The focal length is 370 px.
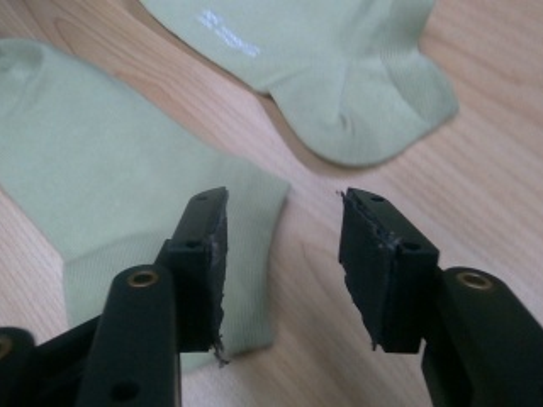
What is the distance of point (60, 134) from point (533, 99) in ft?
0.719

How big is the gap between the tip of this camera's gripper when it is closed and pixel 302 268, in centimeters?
3.9

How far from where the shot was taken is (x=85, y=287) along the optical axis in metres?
0.142

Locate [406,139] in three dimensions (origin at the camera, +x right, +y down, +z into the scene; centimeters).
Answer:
(5.9, -2.8, 16.7)

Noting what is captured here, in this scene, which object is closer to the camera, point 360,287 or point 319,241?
point 360,287

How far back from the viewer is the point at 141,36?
0.194m

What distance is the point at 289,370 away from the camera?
0.133m

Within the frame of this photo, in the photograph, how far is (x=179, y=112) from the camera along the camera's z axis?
175 mm

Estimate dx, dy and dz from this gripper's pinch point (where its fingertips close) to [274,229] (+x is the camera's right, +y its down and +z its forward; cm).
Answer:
(-0.1, 0.2, 3.9)

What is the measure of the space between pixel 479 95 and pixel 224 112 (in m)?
0.119

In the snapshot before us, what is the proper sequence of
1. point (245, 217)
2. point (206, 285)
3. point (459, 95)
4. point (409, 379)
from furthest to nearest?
point (459, 95) → point (245, 217) → point (409, 379) → point (206, 285)

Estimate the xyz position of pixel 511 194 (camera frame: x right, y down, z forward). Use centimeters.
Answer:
(9.9, -0.4, 15.8)

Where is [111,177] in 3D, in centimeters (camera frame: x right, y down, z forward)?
(-7.1, -1.2, 15.8)

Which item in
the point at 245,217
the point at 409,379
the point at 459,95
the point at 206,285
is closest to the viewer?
the point at 206,285

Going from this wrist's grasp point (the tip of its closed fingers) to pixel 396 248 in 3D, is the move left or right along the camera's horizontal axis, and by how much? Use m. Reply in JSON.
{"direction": "right", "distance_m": 0.023}

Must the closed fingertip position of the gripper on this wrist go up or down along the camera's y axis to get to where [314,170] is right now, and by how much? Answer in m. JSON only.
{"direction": "up", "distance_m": 0.023}

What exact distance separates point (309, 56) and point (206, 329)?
0.496ft

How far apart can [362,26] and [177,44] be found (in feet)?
0.313

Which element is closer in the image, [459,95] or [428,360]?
[428,360]

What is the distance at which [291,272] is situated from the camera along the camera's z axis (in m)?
0.146

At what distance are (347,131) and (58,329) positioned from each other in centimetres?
14.5

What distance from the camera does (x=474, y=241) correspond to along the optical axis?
0.493ft

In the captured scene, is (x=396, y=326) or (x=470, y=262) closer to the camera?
(x=396, y=326)

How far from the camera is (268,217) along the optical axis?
15.4 cm

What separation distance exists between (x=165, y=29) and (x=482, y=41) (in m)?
0.163

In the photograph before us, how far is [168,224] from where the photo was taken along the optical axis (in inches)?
5.92

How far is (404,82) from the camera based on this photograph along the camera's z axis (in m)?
0.179
